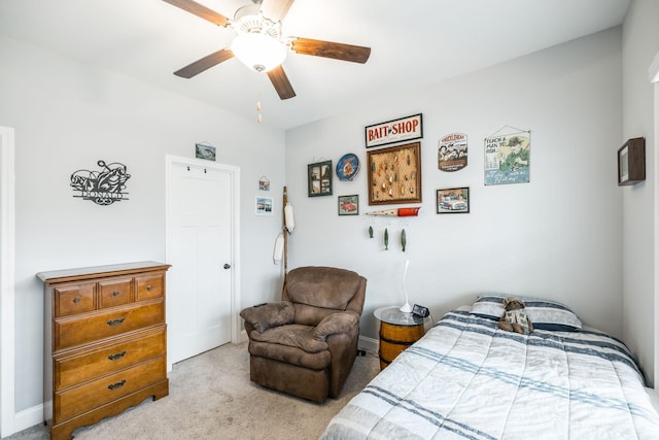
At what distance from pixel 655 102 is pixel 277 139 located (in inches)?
139

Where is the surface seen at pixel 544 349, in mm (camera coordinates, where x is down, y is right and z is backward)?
(751, 1243, -1707)

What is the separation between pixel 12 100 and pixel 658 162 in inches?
155

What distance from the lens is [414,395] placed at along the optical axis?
130 centimetres

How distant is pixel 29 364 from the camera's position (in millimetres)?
2135

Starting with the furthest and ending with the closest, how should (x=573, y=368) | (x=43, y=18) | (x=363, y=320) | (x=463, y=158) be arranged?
(x=363, y=320), (x=463, y=158), (x=43, y=18), (x=573, y=368)

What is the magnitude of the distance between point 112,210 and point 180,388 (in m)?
1.65

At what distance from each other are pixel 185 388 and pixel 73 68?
2803 mm

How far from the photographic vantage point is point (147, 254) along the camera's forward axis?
2773 millimetres

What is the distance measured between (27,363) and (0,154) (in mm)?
1493

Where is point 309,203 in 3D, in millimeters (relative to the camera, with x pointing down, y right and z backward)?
(-217, -264, -3879)

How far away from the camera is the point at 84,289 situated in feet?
6.73

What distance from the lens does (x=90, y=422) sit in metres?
2.03

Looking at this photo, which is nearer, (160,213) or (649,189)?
(649,189)

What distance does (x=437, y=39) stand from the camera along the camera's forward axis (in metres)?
2.17

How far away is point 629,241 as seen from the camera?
75.5 inches

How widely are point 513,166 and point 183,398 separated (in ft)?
11.0

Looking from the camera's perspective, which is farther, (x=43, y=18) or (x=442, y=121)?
(x=442, y=121)

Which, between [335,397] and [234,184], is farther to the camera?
[234,184]

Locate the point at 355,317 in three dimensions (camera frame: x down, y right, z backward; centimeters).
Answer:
(83, 22, -249)

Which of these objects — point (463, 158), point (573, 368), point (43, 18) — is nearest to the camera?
point (573, 368)

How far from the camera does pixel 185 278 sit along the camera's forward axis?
3.15 metres

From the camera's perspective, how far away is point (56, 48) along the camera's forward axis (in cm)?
223
